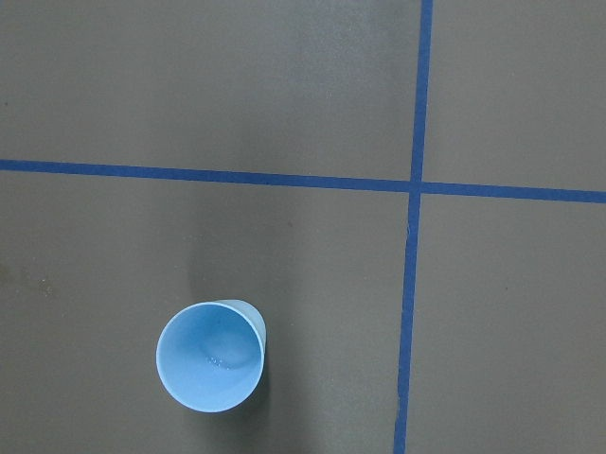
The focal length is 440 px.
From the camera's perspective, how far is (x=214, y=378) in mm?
349

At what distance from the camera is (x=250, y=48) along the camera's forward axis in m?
0.39

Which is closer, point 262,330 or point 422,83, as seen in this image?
point 262,330

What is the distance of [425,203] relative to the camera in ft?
1.25

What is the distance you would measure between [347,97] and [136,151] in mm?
195

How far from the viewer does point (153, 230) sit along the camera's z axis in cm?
39.2

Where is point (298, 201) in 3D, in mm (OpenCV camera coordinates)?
(-4, -21, 385)

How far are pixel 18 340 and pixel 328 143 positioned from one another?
33.4 cm

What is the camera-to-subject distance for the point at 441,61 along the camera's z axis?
38.0 centimetres

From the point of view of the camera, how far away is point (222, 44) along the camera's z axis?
39.0 centimetres

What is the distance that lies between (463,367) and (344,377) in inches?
4.06

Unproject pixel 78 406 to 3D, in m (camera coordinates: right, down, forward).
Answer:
(-0.204, 0.164, 0.394)

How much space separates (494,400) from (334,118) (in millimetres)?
281

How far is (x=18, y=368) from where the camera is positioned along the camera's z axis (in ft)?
1.30

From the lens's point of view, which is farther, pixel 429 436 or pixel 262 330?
pixel 429 436

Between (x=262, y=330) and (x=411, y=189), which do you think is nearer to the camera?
(x=262, y=330)

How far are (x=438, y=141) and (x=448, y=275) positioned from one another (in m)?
0.12

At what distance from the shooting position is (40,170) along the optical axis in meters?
0.40

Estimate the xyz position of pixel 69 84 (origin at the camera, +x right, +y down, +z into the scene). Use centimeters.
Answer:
(-21.3, -12.9, 39.8)

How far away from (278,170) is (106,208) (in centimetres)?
16.0

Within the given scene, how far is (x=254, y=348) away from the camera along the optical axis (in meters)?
0.38
